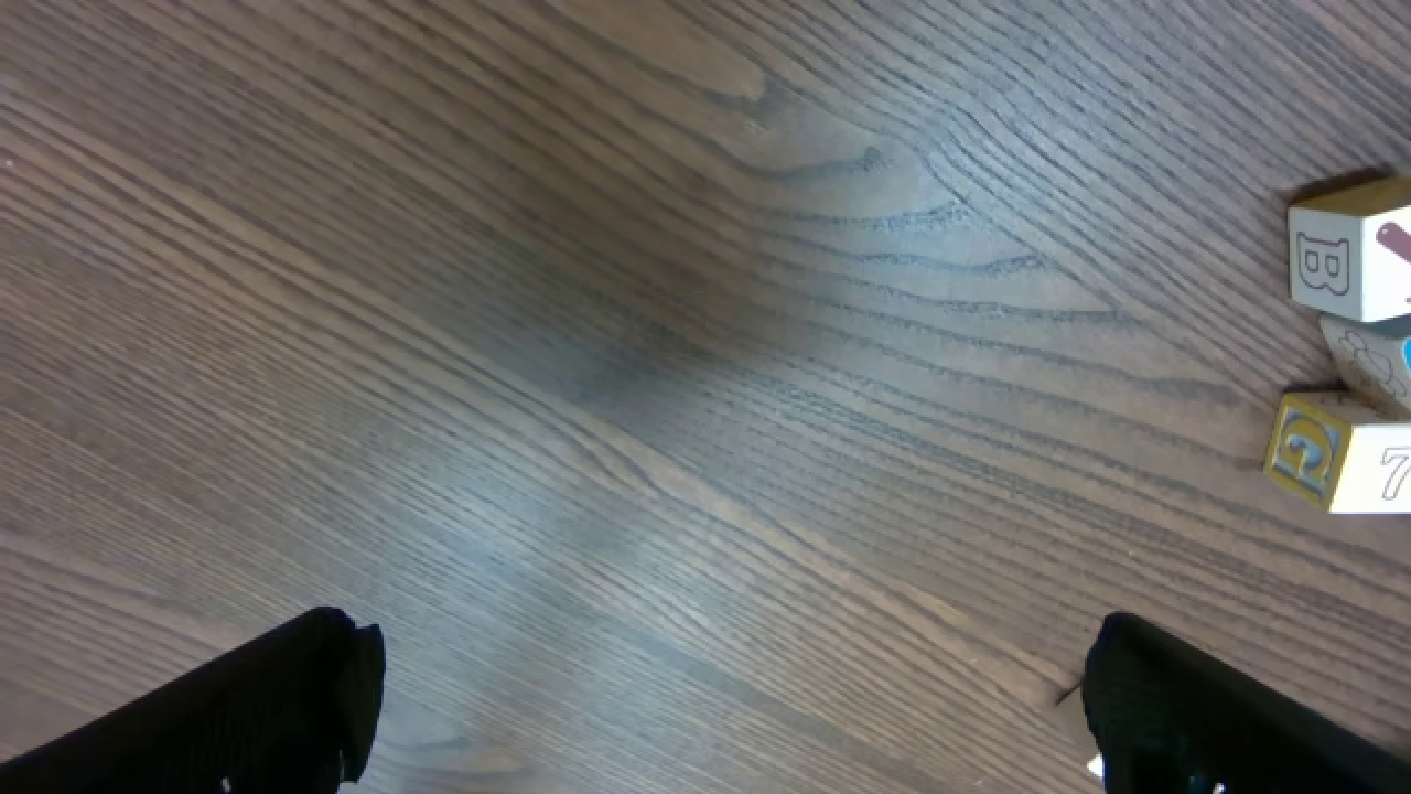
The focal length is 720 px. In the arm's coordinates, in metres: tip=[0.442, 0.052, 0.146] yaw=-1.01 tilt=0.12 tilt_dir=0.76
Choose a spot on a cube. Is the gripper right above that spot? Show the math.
Cube: pixel (1350, 228)
Where the gripper would land: (717, 346)
Offset right in the image ≈ 0.171 m
Offset up in the image ≈ 0.045 m
Image right, in the arm's axes = (cos(yaw), sin(yaw)) = (cos(-1.01), sin(-1.01)) = (0.532, -0.847)
Image up, in the arm's axes = (-sin(yaw), cos(yaw)) = (0.847, 0.532)
Move = offset right · image right + offset up · image up = 0.171 · (0.532, -0.847) + 0.045 · (0.847, 0.532) = (0.129, -0.121) m
Goal = tip + move = (0.442, 0.052) + (0.129, -0.121) = (0.571, -0.069) m
Distance to move = √(0.129² + (-0.121)²) = 0.177 m
Lined up (within 0.02 m)? 0.177 ≥ 0.02, so no
